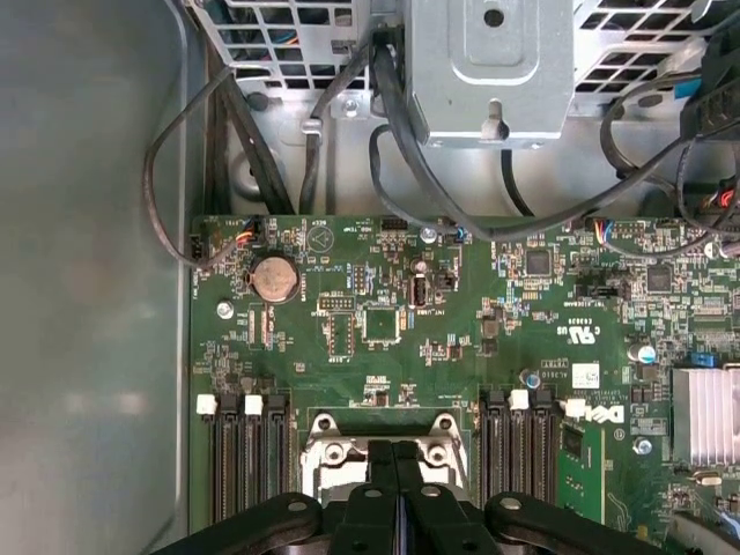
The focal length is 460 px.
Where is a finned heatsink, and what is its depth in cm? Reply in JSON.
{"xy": [705, 416], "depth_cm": 20.2}
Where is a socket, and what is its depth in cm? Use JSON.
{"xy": [334, 453], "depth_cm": 20.5}
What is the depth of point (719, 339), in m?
0.215
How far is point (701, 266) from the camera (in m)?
0.216
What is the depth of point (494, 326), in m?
0.212
